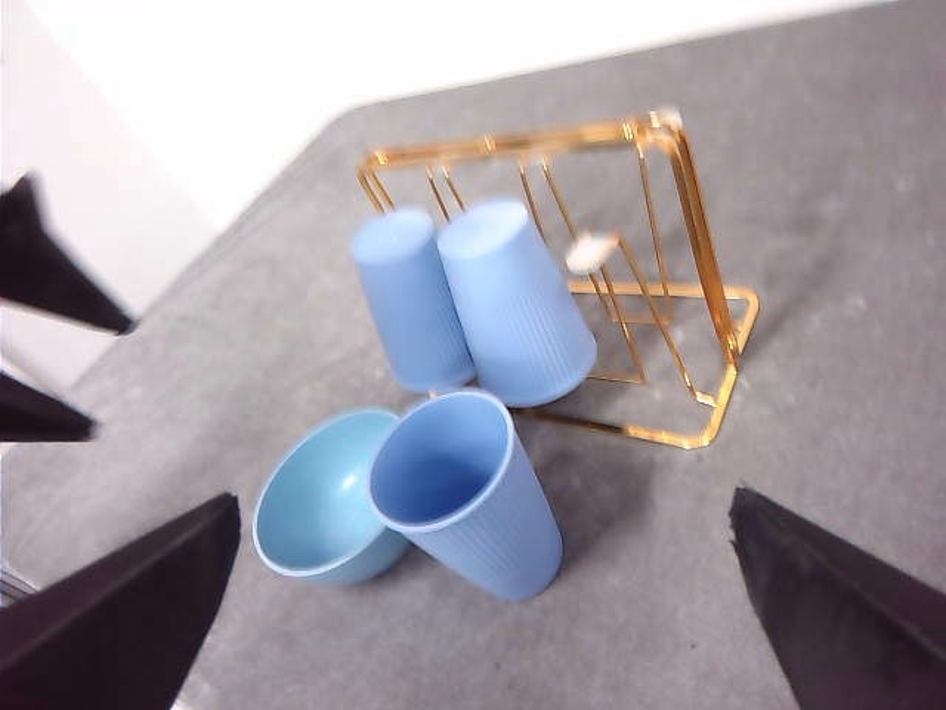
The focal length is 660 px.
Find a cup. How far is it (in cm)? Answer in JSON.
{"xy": [451, 484], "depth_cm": 38.0}
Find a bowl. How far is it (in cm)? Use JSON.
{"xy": [320, 531], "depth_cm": 46.3}
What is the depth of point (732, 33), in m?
0.71
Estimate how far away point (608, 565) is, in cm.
37.1
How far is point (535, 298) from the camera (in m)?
0.38
